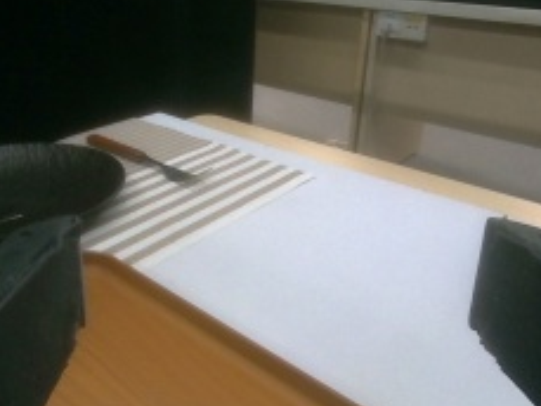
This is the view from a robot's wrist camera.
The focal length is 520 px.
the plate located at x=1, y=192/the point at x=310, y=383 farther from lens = The plate located at x=1, y=192
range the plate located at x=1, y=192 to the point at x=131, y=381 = 284 millimeters
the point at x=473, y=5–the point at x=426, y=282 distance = 771 millimeters
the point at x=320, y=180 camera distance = 549 millimeters
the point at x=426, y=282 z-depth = 392 millimeters
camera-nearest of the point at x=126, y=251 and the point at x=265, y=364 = The point at x=265, y=364
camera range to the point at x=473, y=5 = 982 millimeters
